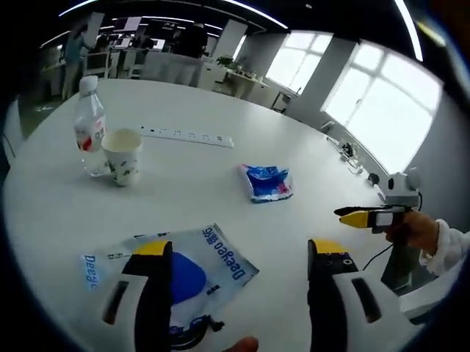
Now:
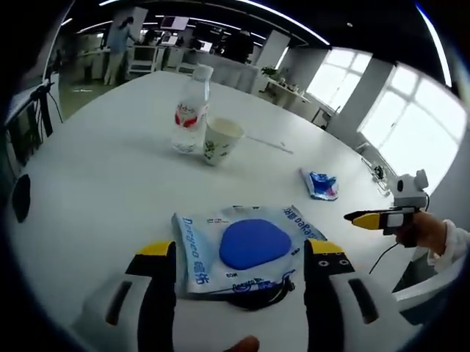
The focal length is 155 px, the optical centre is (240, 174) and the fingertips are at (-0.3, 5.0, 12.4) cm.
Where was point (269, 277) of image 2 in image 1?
[177, 322]
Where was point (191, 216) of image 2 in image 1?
[94, 252]
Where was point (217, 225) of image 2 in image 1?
[118, 261]
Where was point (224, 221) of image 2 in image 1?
[125, 255]
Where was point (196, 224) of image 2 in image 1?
[98, 261]
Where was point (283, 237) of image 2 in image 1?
[196, 272]
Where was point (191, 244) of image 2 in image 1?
[92, 284]
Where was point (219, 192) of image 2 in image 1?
[125, 218]
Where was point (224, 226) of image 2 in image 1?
[124, 261]
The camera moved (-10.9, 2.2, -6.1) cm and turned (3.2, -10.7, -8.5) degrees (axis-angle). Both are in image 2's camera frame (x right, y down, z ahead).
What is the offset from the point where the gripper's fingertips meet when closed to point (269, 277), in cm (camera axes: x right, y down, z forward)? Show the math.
Match in image 1: (177, 322)
Lens distortion: too large to triangulate
Depth by eye: about 15.9 cm
Right of the camera: about 3.6 cm
Down from the camera: about 12.7 cm
Offset = (right, down, depth) - fingertips = (3.6, 12.7, 15.9) - (-0.3, 5.0, 12.4) = (3.9, 7.7, 3.5) cm
Would the fingertips close on that exact spot? no
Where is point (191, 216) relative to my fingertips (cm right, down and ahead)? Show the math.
Match in image 1: (94, 252)
Lens distortion: too large to triangulate
Depth by eye: about 19.9 cm
Right of the camera: about -6.7 cm
Down from the camera: about 5.7 cm
Offset = (right, down, depth) - fingertips = (-6.7, 5.7, 19.9) - (-0.3, 5.0, 12.4) = (-6.4, 0.7, 7.5) cm
Would the fingertips close on that exact spot? no
